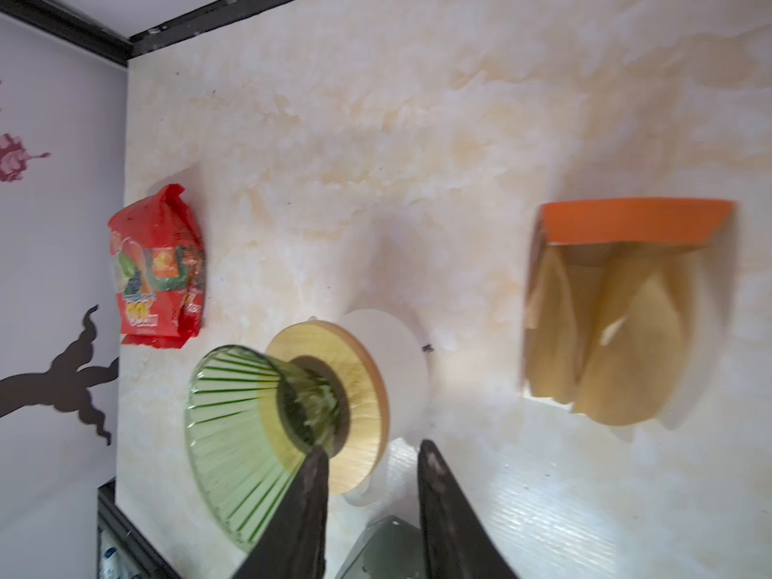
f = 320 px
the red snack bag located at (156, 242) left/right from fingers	0.247 meters left
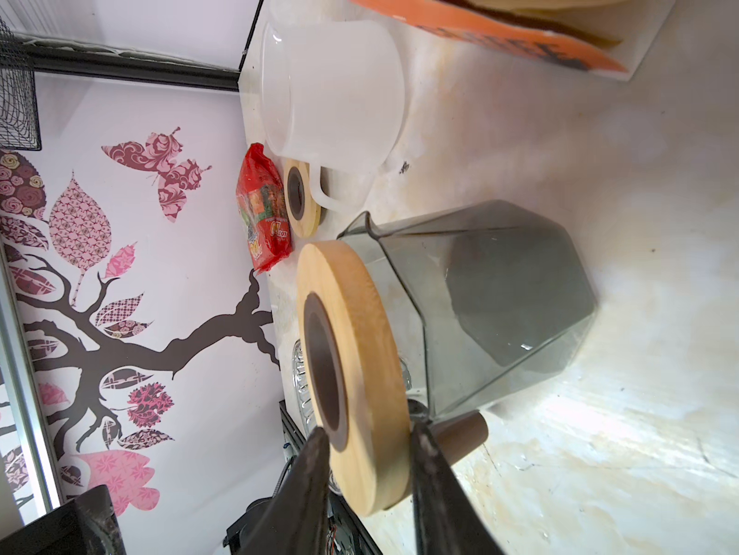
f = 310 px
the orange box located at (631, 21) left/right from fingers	0.100 meters right
